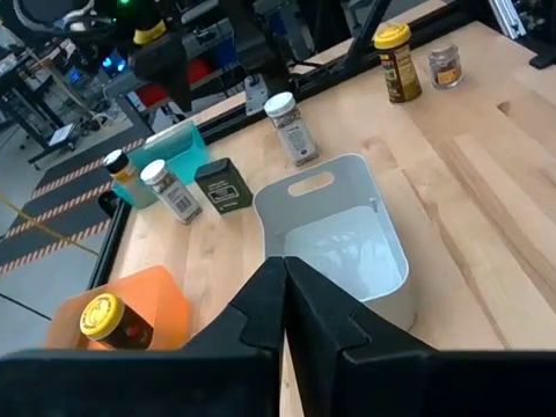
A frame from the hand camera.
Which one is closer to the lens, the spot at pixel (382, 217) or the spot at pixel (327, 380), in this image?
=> spot at pixel (327, 380)
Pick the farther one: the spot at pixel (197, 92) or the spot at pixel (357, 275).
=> spot at pixel (197, 92)
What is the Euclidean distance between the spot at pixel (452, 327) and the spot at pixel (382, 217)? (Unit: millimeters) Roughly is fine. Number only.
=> 126
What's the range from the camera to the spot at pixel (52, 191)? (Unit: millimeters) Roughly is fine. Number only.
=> 3345
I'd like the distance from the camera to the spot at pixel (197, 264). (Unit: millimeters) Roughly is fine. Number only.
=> 542
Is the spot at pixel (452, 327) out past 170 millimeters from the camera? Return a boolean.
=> true
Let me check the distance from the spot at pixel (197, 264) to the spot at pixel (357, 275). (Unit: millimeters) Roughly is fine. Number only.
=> 240
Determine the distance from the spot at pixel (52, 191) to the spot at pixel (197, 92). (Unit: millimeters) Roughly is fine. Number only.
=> 1792
